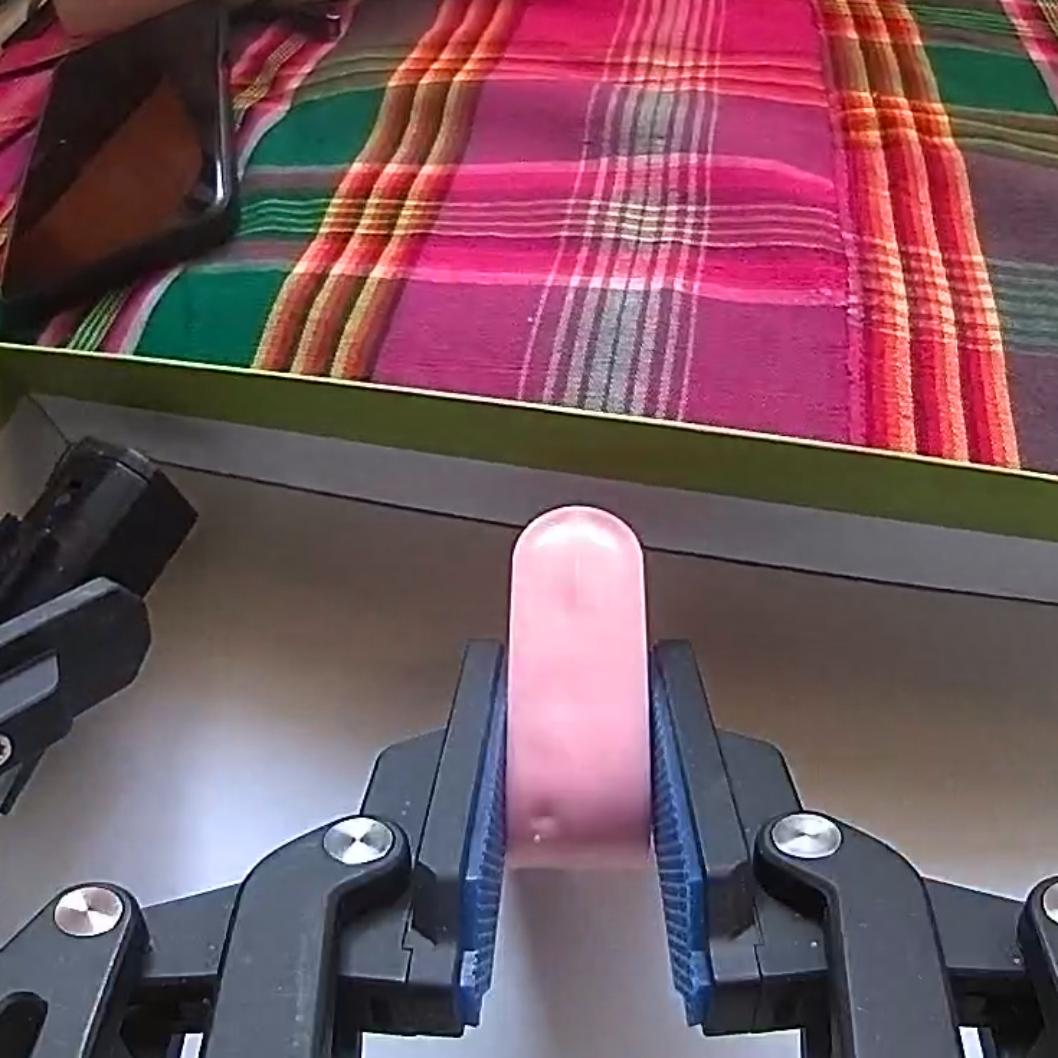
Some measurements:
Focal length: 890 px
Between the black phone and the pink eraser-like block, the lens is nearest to the pink eraser-like block.
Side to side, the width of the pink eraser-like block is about 0.7 in.
